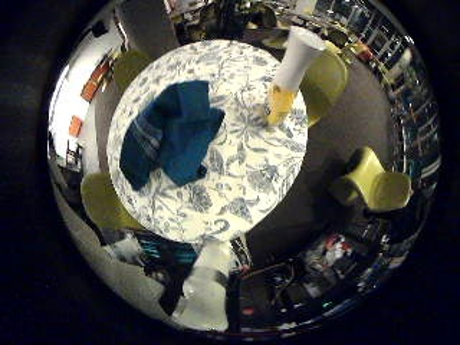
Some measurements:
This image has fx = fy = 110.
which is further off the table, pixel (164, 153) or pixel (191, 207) Of pixel (164, 153) and pixel (191, 207), pixel (164, 153) is higher.
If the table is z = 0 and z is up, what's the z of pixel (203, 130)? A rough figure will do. Measured up from the table, pixel (203, 130) is at 86 millimeters.
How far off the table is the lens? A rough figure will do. The lens's height over the table is 296 millimeters.
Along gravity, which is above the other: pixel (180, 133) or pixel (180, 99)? The one that's higher is pixel (180, 99).
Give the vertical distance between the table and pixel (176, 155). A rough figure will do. Relative to the table, the height of pixel (176, 155) is 57 millimeters.
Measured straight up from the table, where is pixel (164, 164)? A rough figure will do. Measured up from the table, pixel (164, 164) is at 51 millimeters.
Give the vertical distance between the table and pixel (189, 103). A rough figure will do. Pixel (189, 103) is 104 millimeters above the table.
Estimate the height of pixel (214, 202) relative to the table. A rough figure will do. Pixel (214, 202) is 0 millimeters above the table.
